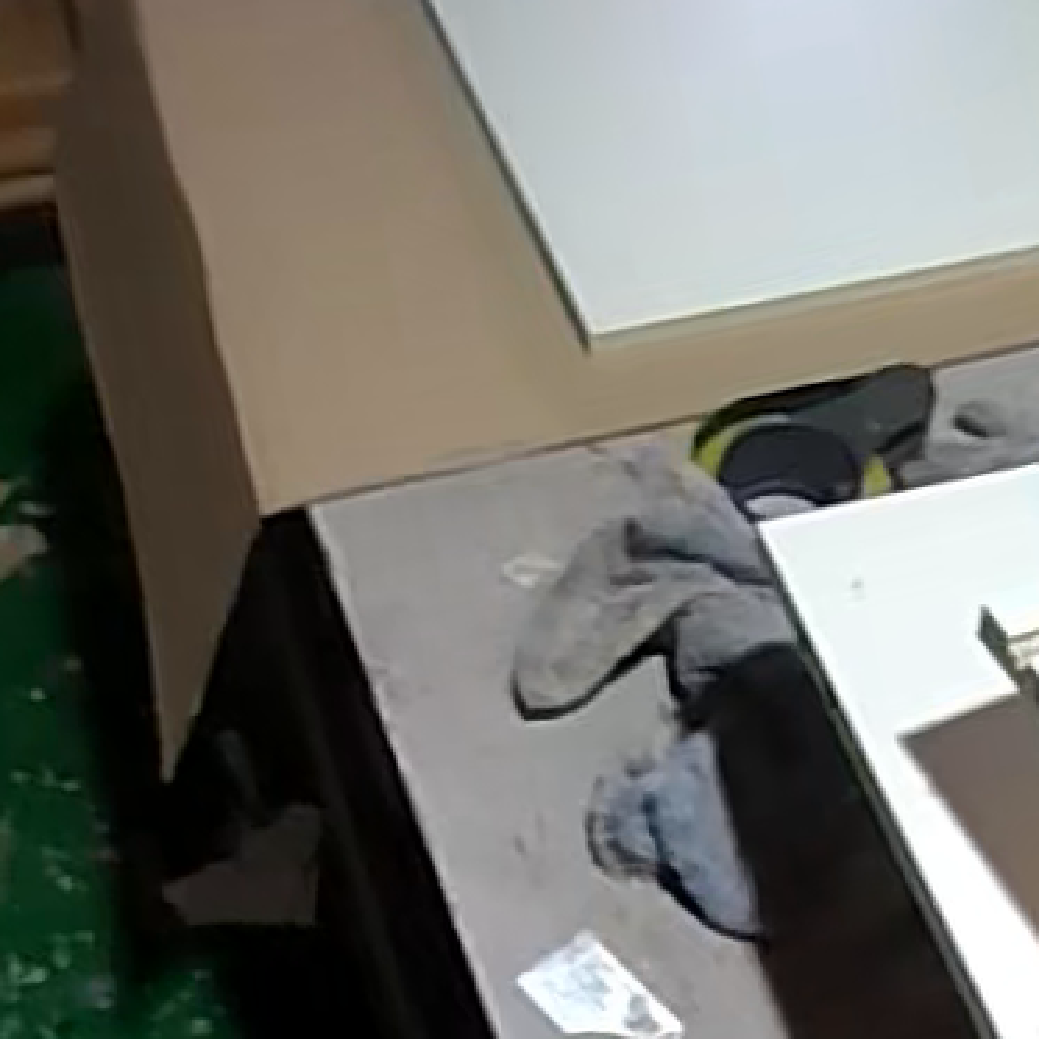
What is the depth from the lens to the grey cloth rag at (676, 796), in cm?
85.6
